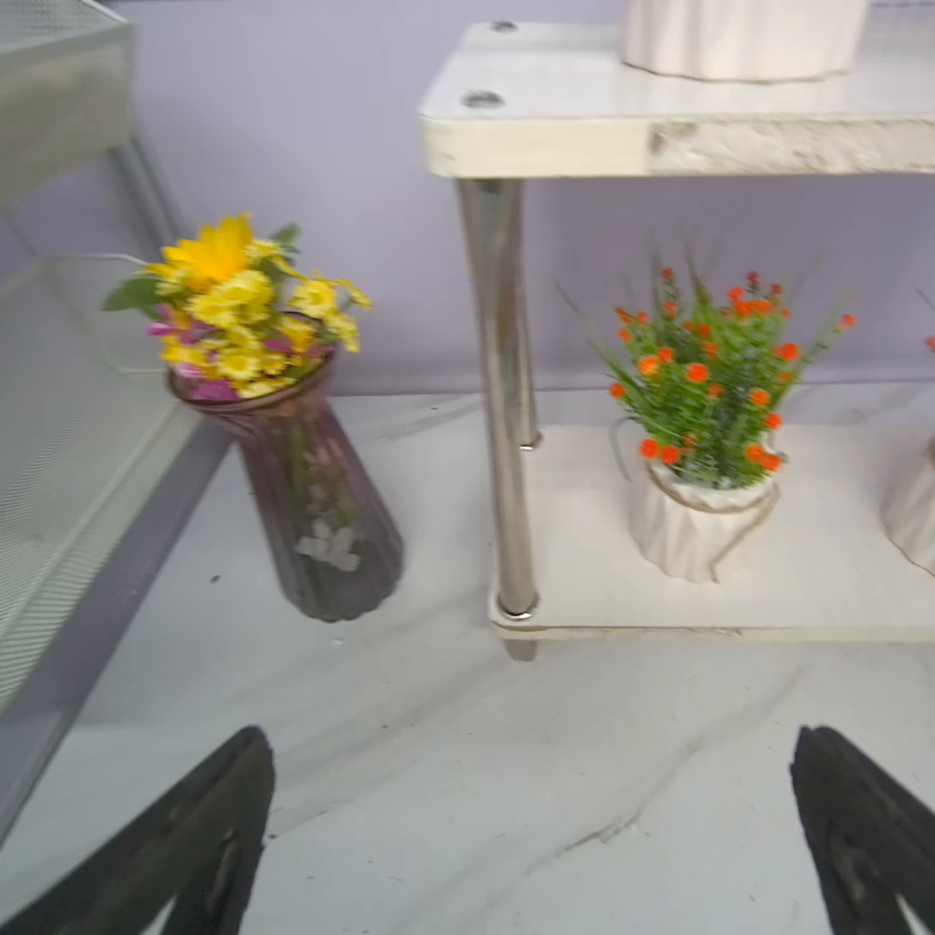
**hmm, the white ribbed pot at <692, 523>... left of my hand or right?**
Right.

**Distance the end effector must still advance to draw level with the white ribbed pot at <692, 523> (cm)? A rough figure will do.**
23 cm.

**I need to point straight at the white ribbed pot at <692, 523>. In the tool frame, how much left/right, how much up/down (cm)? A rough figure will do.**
Right 10 cm, down 10 cm.

